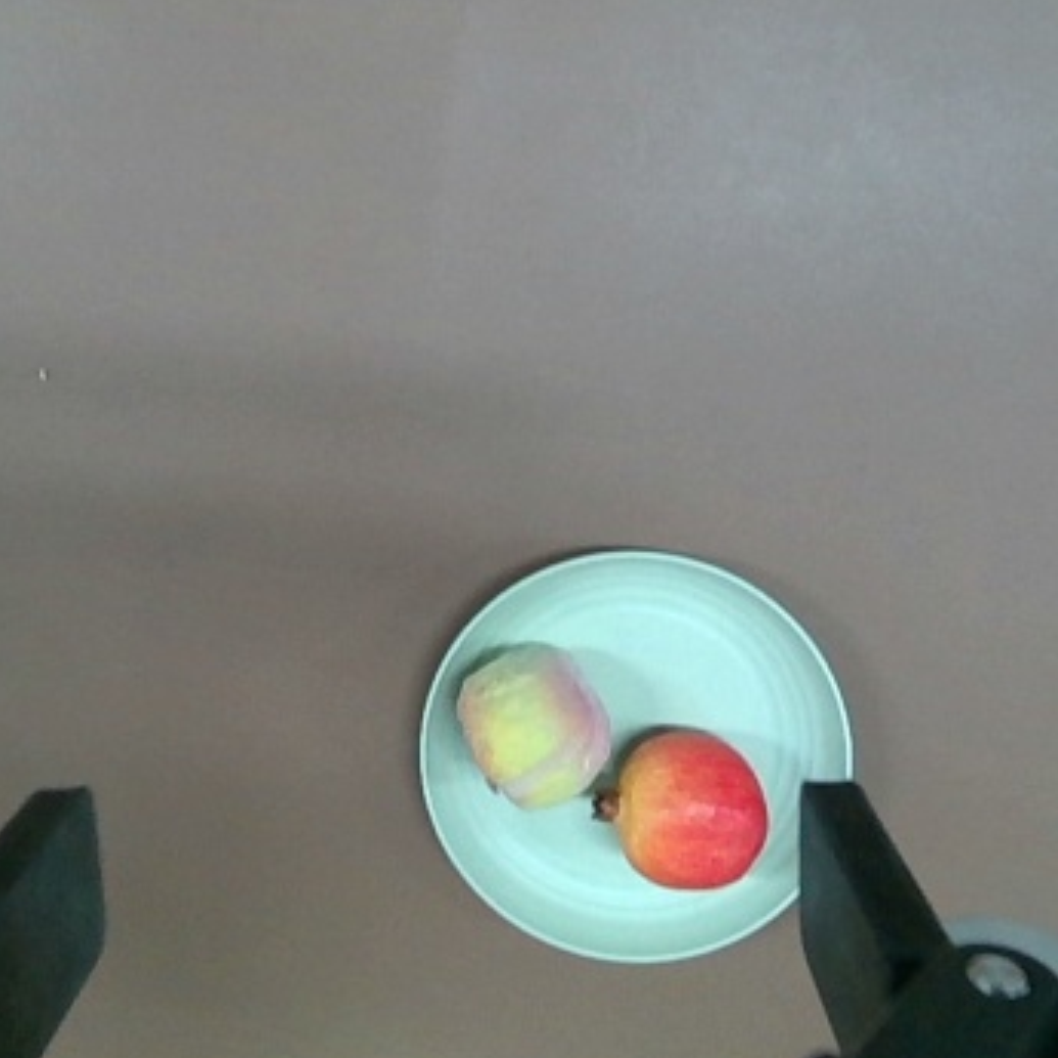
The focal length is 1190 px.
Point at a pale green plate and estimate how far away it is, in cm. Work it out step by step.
Location: (682, 645)
Opposite edges: (543, 941), (715, 567)
Apparent size = √((715 - 543)² + (941 - 567)²) = 412 px
Actual size ≈ 22.5 cm
Depth = focal length · actual size / apparent size = 1190 · 22.5 / 412 = 65.0 cm
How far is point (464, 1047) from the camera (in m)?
0.665
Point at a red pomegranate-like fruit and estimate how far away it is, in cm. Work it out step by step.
Location: (688, 805)
Opposite edges: (629, 753), (746, 870)
Apparent size = √((746 - 629)² + (870 - 753)²) = 165 px
Actual size ≈ 7.8 cm
Depth = focal length · actual size / apparent size = 1190 · 7.8 / 165 = 56.3 cm
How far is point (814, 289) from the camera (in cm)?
59.9
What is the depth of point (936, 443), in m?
0.603
